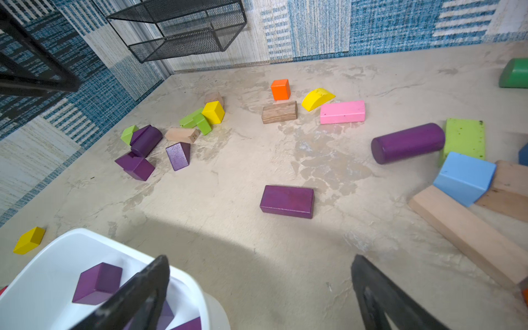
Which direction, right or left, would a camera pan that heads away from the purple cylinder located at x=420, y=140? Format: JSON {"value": "left"}
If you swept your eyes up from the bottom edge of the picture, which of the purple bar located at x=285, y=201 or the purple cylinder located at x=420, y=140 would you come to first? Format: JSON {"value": "the purple bar"}
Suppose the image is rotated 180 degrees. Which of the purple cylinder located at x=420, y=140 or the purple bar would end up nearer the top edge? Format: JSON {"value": "the purple bar"}
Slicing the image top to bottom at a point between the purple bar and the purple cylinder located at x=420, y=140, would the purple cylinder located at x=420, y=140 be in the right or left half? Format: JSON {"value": "right"}
